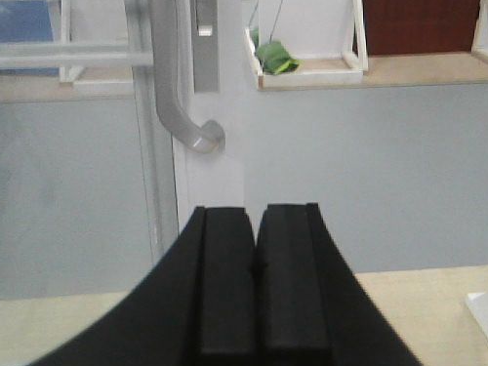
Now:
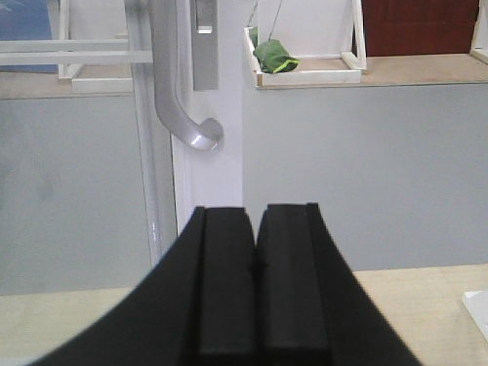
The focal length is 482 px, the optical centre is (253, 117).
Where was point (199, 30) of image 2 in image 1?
[199, 31]
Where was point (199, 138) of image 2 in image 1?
[200, 140]
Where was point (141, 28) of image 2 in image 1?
[141, 30]
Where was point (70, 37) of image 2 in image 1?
[71, 40]
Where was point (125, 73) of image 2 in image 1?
[126, 76]
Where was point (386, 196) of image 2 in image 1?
[389, 196]
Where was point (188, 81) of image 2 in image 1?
[189, 83]
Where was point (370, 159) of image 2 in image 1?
[372, 159]
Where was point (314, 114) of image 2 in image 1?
[316, 115]
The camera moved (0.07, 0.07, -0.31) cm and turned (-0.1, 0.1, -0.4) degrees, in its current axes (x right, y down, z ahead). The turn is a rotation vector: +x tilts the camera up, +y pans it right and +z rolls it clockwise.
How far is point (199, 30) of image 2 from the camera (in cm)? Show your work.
Same point in image 1: (199, 31)
Lens distortion: small
With the camera's turn undone = (199, 31) rotated by (0.1, -0.1, 0.4) degrees = (199, 30)
Parallax in x = 199 - 199 = 0 px, too small to triangulate
Estimated depth ~ 48.0 cm
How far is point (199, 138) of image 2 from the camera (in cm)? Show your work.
Same point in image 1: (200, 140)
Lens distortion: small
With the camera's turn undone = (200, 140) rotated by (0.1, -0.1, 0.4) degrees = (199, 139)
Parallax in y = 139 - 138 = 1 px, too small to triangulate
Estimated depth ~ 47.8 cm
